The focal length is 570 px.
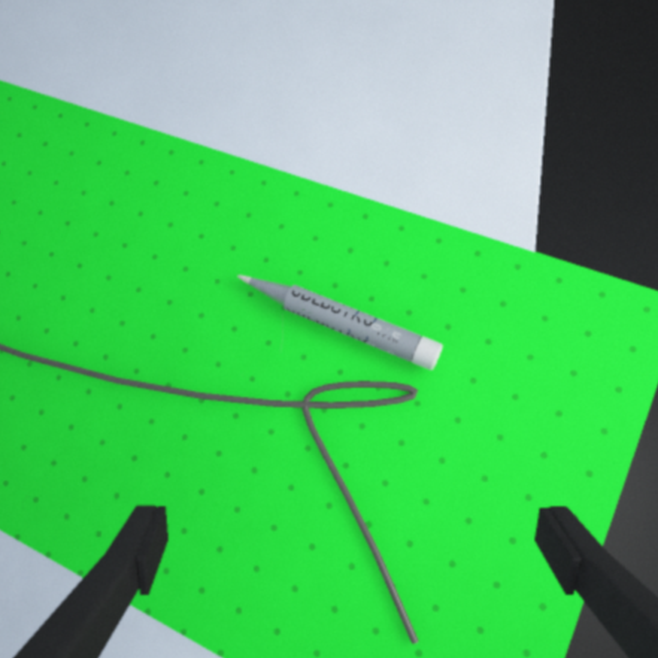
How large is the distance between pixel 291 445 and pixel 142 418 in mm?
101

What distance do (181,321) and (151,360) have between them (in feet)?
0.106

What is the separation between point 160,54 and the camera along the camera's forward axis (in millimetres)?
432

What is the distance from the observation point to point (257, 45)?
0.420 m

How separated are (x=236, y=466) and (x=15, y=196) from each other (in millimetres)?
267

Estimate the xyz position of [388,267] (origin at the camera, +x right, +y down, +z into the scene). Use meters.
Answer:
(0.038, -0.039, 0.363)

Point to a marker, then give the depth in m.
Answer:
[351,323], 0.341 m

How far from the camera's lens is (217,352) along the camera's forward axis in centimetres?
36.8

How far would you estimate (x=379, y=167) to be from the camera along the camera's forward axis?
0.382 meters

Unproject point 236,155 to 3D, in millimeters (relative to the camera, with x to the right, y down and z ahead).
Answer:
(-66, -123, 401)

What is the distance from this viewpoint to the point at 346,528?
1.083 feet

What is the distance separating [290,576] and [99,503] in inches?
5.17

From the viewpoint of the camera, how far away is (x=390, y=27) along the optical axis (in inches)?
15.98

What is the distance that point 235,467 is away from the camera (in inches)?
13.73

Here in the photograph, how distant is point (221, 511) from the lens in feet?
1.128
